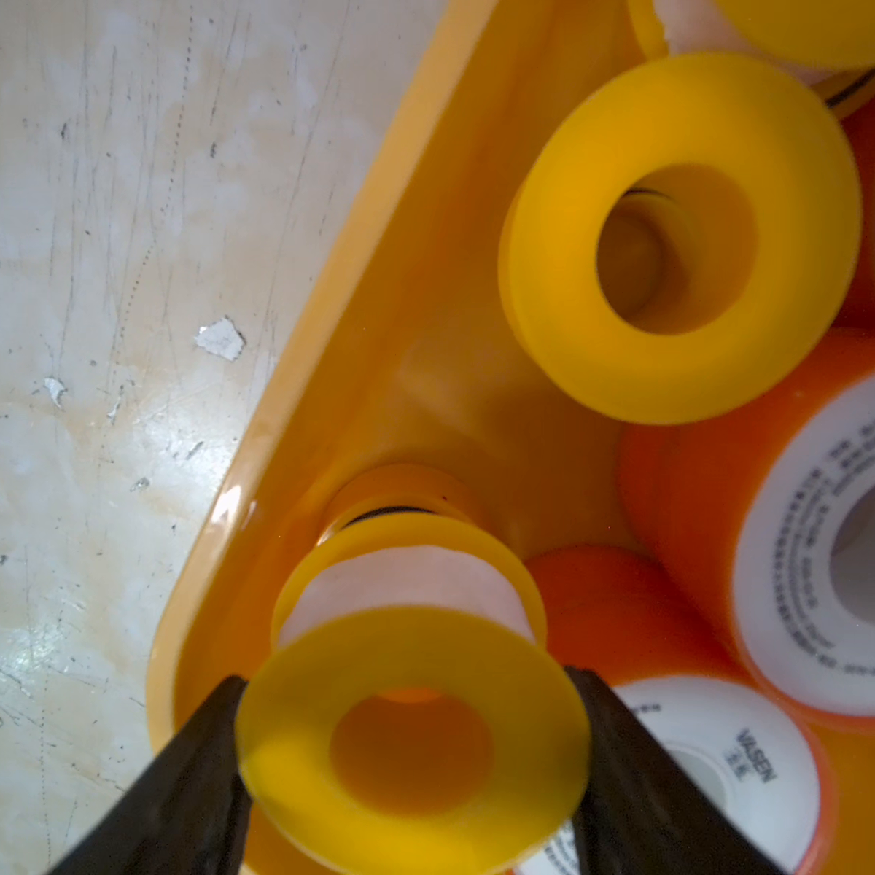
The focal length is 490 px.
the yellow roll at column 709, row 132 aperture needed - 59mm
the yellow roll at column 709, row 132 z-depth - 85mm
